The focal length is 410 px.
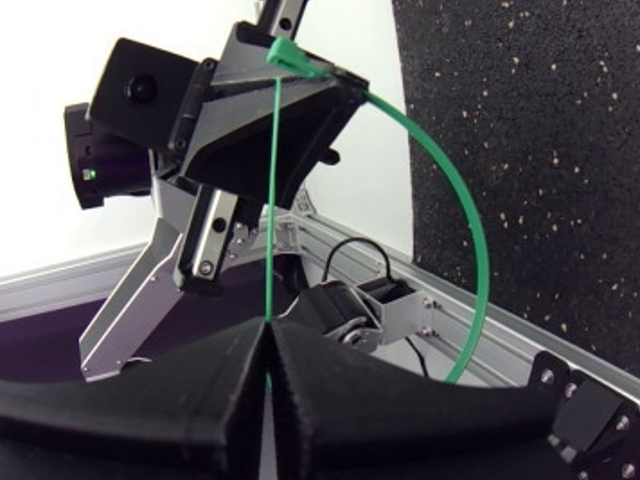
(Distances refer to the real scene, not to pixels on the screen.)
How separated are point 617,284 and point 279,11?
31.0cm

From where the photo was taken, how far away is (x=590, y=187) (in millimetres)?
271

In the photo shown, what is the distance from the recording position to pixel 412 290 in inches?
19.23

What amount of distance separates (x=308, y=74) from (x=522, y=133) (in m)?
0.29

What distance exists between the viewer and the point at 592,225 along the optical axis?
0.28 meters

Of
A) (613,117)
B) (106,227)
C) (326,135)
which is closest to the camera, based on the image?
(326,135)

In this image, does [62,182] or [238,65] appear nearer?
[238,65]

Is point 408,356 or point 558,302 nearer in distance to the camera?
point 558,302

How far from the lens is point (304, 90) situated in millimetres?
105

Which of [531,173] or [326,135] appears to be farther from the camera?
[531,173]

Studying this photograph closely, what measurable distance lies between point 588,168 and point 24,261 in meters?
0.86

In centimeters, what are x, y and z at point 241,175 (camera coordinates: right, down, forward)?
(-3.1, -2.6, 15.9)

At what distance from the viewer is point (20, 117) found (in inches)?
22.33

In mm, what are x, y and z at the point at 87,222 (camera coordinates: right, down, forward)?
(-433, -30, 676)

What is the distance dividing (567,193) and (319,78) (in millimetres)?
282

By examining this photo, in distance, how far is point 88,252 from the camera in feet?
2.27

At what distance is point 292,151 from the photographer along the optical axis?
0.15 meters

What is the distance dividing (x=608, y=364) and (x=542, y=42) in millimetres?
271

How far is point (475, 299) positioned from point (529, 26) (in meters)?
0.28

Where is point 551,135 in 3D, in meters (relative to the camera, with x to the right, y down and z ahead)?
(0.194, -0.082, 0.293)

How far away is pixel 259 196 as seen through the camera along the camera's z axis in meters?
0.17

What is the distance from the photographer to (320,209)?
77.4 cm

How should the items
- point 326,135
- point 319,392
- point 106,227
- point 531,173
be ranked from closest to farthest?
1. point 319,392
2. point 326,135
3. point 531,173
4. point 106,227
